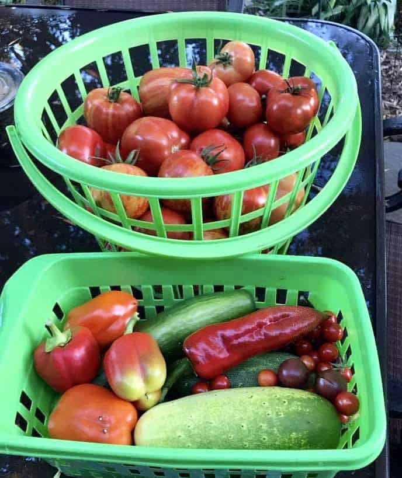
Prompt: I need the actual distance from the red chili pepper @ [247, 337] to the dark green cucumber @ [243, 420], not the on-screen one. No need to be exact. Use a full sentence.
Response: The red chili pepper @ [247, 337] and the dark green cucumber @ [243, 420] are 10 cm apart.

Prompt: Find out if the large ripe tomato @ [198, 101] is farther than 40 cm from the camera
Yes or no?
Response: yes

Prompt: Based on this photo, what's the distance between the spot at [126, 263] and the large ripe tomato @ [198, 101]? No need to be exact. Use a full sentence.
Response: From the spot at [126, 263] to the large ripe tomato @ [198, 101] it is 20 cm.

